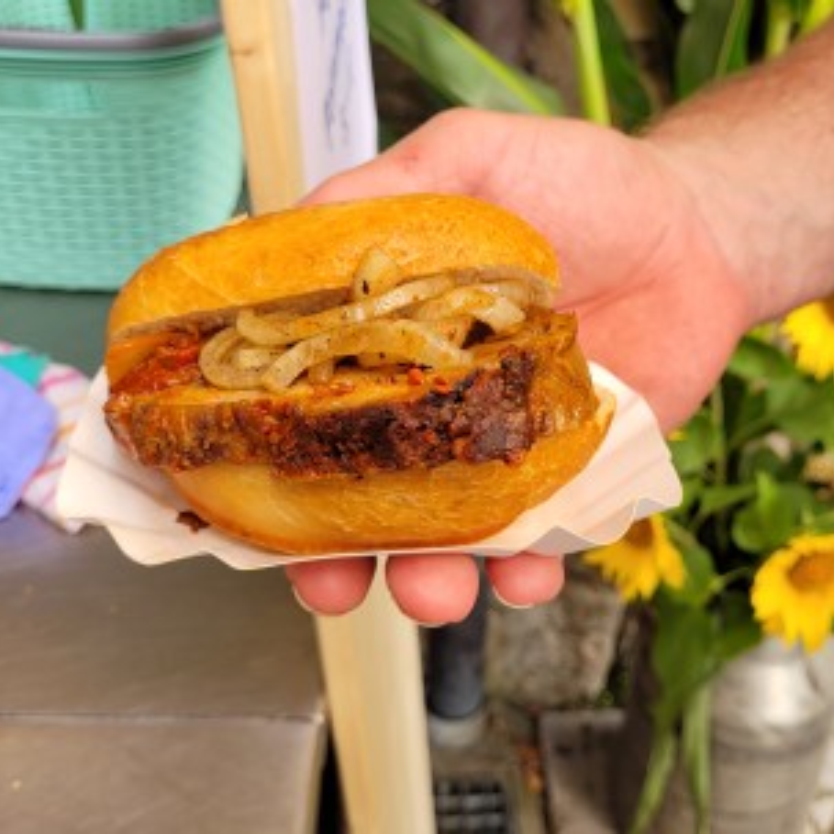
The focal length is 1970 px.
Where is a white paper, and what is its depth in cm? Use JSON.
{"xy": [543, 527], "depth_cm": 47.9}
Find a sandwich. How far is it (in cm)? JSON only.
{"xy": [353, 372], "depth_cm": 45.2}
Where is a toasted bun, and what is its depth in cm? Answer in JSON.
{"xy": [328, 268], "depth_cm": 45.0}
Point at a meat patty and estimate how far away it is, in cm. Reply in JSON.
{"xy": [337, 411], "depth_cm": 43.2}
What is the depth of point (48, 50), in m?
0.59
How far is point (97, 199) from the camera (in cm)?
63.8
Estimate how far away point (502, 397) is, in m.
0.44
